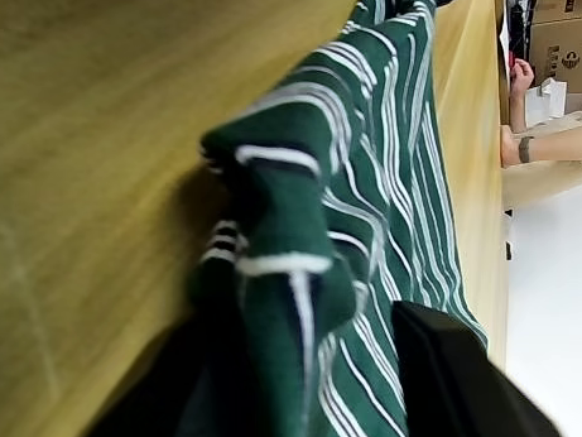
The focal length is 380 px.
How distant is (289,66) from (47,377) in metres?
0.098

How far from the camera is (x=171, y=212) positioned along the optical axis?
0.076 meters

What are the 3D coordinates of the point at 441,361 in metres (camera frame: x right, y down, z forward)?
(0.026, 0.025, 0.062)

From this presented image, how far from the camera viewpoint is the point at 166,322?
0.070m

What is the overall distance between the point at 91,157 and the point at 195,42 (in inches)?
1.46

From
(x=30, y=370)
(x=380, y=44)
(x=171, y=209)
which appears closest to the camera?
(x=30, y=370)

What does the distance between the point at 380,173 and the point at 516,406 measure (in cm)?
11.0

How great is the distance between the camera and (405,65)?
6.91 inches

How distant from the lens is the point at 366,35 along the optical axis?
151 millimetres

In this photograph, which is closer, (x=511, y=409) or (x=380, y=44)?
(x=511, y=409)

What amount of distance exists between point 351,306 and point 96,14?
70 millimetres

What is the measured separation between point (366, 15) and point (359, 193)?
0.265 feet

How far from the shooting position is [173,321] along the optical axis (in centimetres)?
7.1

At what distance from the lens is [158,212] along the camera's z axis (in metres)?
0.074

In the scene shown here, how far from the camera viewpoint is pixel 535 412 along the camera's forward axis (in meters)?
0.054

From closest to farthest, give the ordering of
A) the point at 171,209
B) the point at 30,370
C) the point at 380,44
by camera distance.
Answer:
the point at 30,370, the point at 171,209, the point at 380,44

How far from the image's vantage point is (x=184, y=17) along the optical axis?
0.087 meters

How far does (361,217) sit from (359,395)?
0.194 feet

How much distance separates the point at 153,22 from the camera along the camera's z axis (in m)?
0.080

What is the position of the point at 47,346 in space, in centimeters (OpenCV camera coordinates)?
(-3.4, 1.8, 5.6)

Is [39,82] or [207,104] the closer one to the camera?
[39,82]

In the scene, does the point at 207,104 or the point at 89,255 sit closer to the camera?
the point at 89,255

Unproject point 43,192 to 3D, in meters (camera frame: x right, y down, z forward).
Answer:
(-0.035, -0.003, 0.059)
